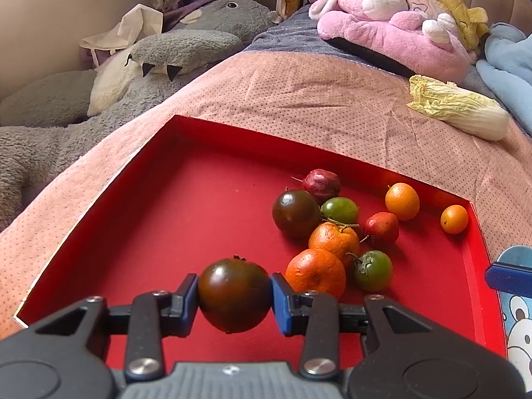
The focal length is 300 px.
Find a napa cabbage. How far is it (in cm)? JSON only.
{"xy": [458, 108], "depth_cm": 38.0}
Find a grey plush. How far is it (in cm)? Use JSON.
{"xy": [38, 149], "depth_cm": 59.2}
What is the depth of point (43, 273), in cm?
15.6
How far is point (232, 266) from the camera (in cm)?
13.4
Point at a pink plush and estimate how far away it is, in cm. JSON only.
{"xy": [397, 28], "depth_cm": 47.5}
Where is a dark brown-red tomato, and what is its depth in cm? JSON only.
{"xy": [234, 296], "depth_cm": 12.6}
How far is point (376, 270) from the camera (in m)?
0.193
